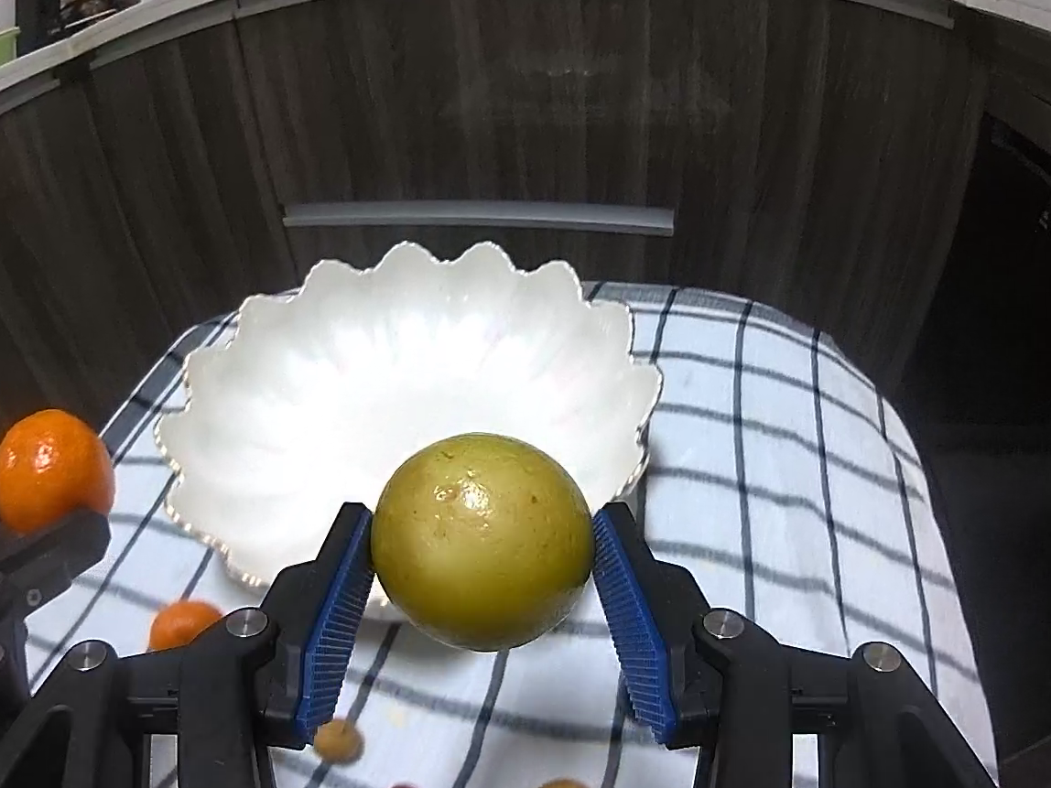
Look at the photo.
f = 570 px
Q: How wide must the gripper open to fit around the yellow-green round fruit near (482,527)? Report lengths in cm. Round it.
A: 4 cm
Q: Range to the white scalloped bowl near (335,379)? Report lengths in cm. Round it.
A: 40 cm
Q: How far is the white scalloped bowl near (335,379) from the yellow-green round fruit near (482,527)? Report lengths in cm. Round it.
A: 32 cm
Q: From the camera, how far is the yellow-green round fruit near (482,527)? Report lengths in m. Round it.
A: 0.10 m
